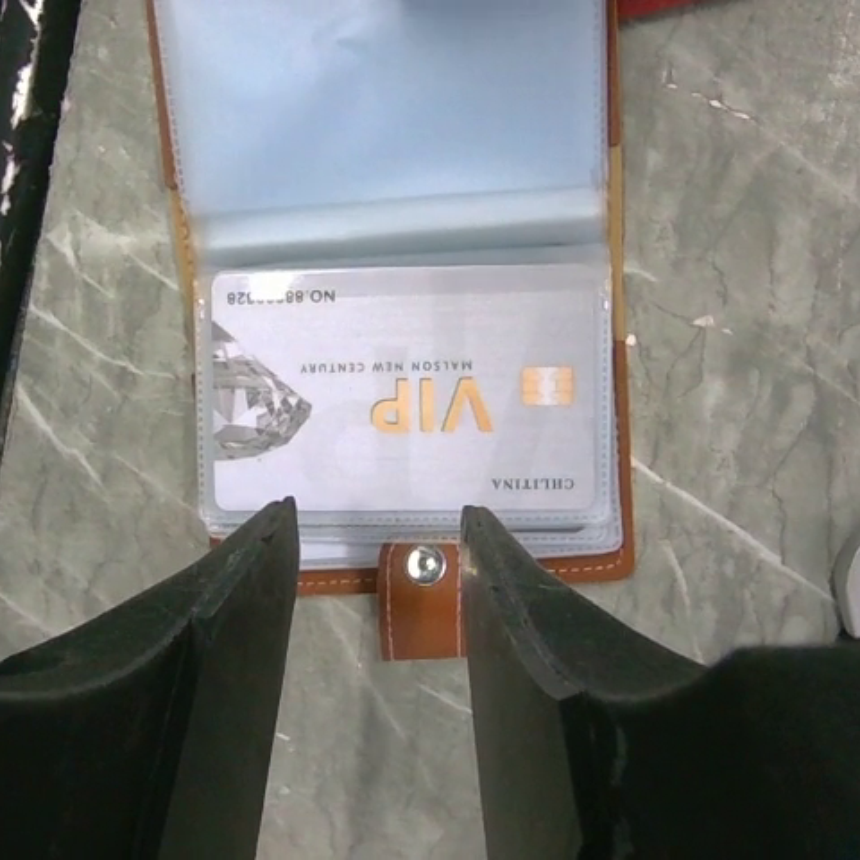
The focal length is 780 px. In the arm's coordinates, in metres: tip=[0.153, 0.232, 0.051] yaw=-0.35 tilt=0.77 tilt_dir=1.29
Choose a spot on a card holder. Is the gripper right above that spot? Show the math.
Card holder: at (387, 129)
Spot straight below the gripper: (388, 496)
Error right in the picture ≈ 0.000 m
Error up in the picture ≈ 0.081 m
Picture right, in the arm's axes = (cos(yaw), sin(yaw)) = (cos(-0.35), sin(-0.35)) = (0.939, -0.343)
Picture up, in the arm's axes = (-sin(yaw), cos(yaw)) = (0.343, 0.939)
Move = error right × picture right + error up × picture up = 0.000 × (0.939, -0.343) + 0.081 × (0.343, 0.939) = (0.028, 0.076) m
Target = tip + move = (0.153, 0.232) + (0.028, 0.076) = (0.181, 0.308) m
Distance to move = √(0.028² + 0.076²) = 0.081 m
Lined up (within 0.02 m)? 0.081 ≥ 0.02, so no
